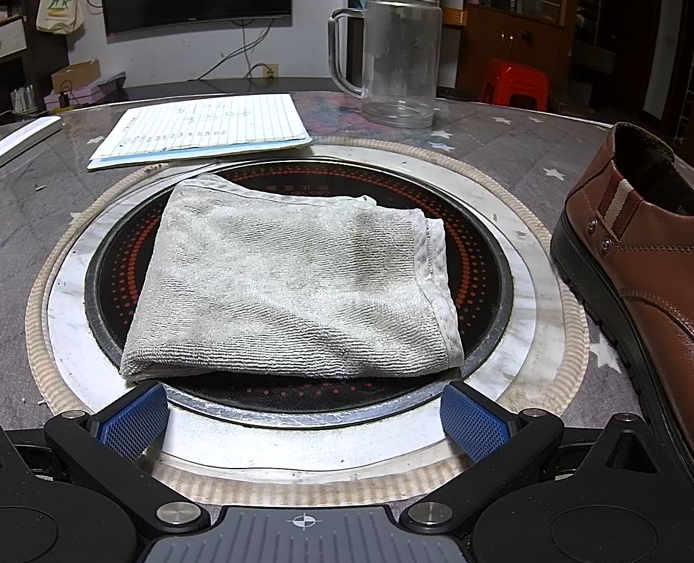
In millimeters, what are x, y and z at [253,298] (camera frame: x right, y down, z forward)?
(-38, 7, 172)

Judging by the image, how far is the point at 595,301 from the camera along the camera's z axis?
7.34 inches

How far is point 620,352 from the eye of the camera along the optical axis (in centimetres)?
16.9

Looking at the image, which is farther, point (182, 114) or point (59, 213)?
point (182, 114)

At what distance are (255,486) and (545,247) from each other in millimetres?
211

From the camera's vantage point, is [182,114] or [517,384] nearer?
[517,384]

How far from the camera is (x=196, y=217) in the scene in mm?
217

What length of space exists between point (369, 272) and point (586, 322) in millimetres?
112

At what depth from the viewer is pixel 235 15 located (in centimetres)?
182.4

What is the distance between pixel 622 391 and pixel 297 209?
18.2 cm

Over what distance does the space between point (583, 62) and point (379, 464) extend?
4.455m

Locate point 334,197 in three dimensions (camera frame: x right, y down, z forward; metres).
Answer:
(-0.007, -0.052, 0.264)

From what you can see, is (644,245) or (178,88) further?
(178,88)

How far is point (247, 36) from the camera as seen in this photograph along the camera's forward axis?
1921 mm

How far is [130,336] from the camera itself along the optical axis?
152 millimetres

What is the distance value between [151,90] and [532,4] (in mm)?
2206

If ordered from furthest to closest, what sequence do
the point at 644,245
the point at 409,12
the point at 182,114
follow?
1. the point at 182,114
2. the point at 409,12
3. the point at 644,245

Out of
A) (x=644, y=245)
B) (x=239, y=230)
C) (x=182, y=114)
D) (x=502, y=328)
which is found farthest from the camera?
(x=182, y=114)

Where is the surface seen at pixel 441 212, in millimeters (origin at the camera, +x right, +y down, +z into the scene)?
(61, -44, 267)

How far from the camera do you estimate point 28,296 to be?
0.174m

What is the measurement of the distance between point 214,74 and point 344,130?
2056 millimetres

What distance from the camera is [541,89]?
1.879 metres

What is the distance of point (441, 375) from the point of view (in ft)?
0.533
